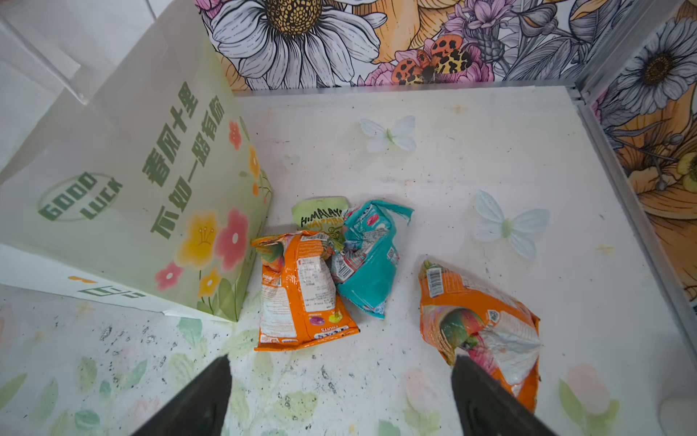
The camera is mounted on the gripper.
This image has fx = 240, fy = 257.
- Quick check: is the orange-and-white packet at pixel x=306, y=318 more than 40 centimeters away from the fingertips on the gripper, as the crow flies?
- No.
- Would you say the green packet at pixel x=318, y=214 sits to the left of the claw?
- Yes.
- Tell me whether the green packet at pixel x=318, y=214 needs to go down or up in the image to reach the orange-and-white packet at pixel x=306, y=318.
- Down.
